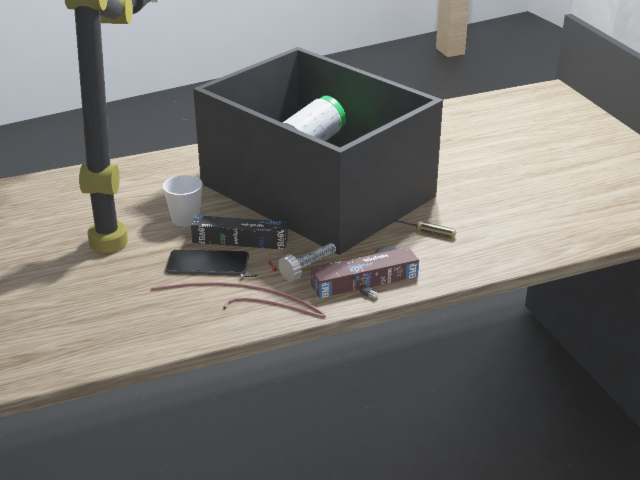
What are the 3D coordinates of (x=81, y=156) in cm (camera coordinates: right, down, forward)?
(-90.5, -31.7, 377.9)

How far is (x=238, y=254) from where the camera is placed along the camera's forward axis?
73.97 inches

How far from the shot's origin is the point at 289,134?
6.067ft

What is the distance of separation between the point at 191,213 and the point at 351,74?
451 mm

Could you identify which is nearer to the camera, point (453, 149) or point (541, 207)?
point (541, 207)

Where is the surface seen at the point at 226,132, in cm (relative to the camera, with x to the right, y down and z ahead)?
(-18.6, -21.4, 198.3)

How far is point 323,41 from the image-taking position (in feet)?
14.97

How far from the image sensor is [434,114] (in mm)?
1950

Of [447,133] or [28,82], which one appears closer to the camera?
[447,133]

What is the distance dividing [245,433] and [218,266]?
817 mm

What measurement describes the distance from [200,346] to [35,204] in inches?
23.71

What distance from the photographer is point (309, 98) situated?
2206 mm

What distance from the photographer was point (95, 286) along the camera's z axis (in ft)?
5.93

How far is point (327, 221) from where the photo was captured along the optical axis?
6.151 feet

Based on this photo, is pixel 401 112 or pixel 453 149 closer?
pixel 401 112

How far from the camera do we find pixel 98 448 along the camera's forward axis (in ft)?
8.16

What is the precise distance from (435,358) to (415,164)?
37.44 inches
